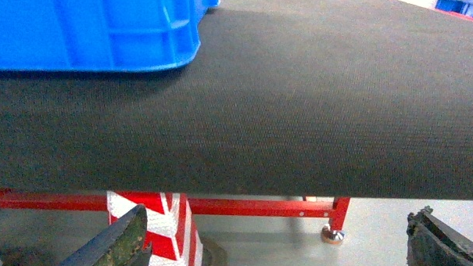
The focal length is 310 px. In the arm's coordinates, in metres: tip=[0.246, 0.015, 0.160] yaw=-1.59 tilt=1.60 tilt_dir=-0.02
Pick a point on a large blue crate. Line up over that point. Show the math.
Large blue crate: at (81, 8)
Where the gripper would land: (273, 236)
Gap right in the image ≈ -0.108 m
Gap up in the image ≈ 0.116 m
Image right, in the arm's axes = (cos(yaw), sin(yaw)) = (cos(-1.59), sin(-1.59)) = (-0.019, -1.000)
Image up, in the arm's axes = (-sin(yaw), cos(yaw)) = (1.000, -0.019)
Move = gap right * image right + gap up * image up = -0.108 * (-0.019, -1.000) + 0.116 * (1.000, -0.019) = (0.118, 0.106) m
Goal = tip + move = (0.246, 0.015) + (0.118, 0.106) = (0.364, 0.121) m
Length of the move = sqrt(0.118^2 + 0.106^2) = 0.159 m
Lined up to begin with (within 0.02 m)? 0.159 >= 0.02, so no
